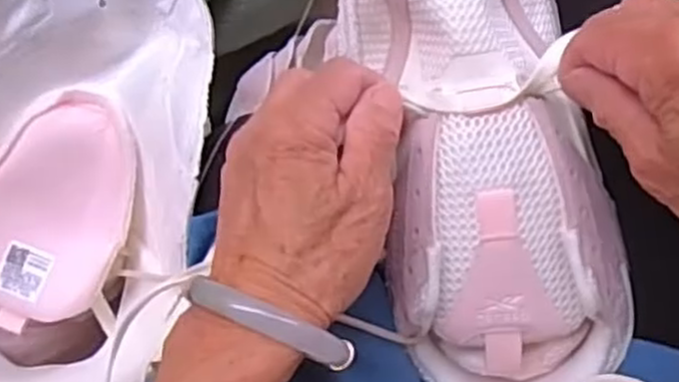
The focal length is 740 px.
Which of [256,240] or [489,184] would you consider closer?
[256,240]

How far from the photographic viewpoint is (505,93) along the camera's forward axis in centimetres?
30.4

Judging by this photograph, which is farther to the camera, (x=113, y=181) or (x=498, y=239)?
(x=113, y=181)

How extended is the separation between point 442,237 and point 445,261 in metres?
0.010

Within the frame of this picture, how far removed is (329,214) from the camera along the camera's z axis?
0.263m

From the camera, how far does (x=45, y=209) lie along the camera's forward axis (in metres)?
0.400

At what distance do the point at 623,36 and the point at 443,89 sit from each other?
0.080m

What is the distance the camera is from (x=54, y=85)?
383 millimetres

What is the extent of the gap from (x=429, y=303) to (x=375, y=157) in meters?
0.072

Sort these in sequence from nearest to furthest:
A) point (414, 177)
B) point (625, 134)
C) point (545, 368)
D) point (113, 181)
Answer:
point (625, 134) → point (414, 177) → point (545, 368) → point (113, 181)

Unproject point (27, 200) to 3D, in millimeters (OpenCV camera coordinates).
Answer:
(-163, 5, 397)

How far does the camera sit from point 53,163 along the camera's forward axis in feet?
1.293

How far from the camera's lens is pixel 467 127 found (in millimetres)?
305

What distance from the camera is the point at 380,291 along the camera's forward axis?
34.0 centimetres

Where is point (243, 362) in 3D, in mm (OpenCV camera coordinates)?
(-32, 56, 251)

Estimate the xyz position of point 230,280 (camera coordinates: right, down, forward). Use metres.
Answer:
(-0.038, 0.031, 0.266)

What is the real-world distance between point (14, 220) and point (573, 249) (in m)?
0.283

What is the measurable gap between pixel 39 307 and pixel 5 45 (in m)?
0.135

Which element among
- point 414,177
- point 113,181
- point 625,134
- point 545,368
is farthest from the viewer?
point 113,181

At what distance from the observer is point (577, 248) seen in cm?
29.7

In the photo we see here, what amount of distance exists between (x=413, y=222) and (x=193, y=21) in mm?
150

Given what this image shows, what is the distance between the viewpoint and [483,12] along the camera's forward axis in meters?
0.302
